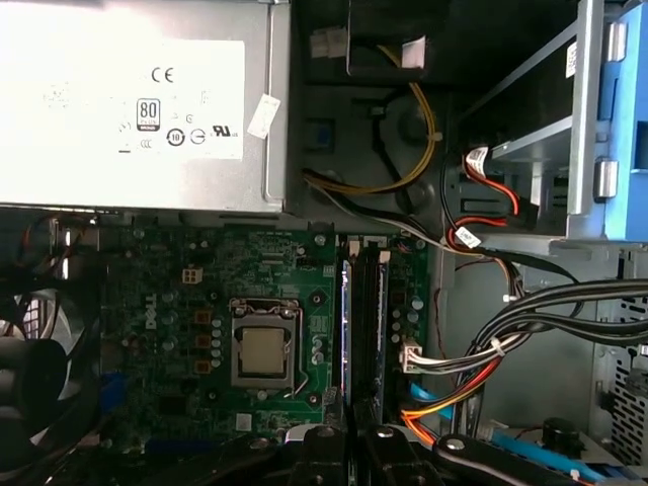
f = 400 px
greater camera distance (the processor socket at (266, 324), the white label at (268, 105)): processor socket
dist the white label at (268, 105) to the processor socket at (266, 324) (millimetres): 180
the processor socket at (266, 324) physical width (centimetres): 4.6
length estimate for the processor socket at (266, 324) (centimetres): 6.6
